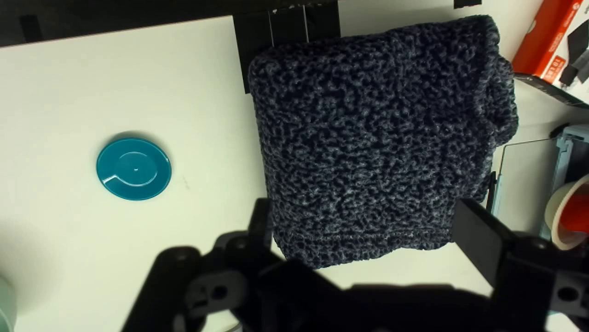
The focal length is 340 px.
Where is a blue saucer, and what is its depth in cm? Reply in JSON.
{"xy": [134, 169], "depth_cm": 49.0}
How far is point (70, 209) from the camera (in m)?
0.495
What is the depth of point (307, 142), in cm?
40.1
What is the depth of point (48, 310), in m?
0.535
